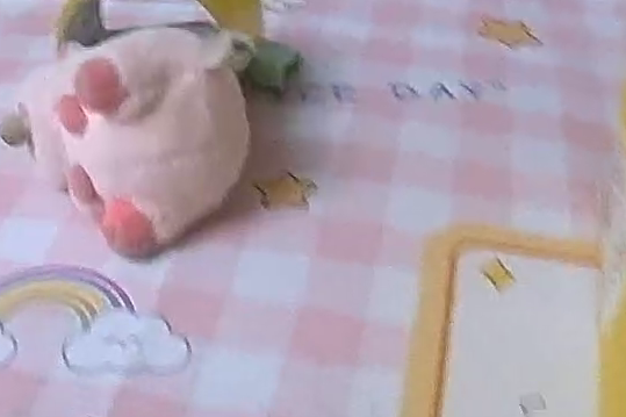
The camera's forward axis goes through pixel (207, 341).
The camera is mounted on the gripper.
Query: The camera defines the axes x right, y down, z forward. What's the position of the plush relative to it in inches?
Result: [-0.8, -2.8, 12.3]
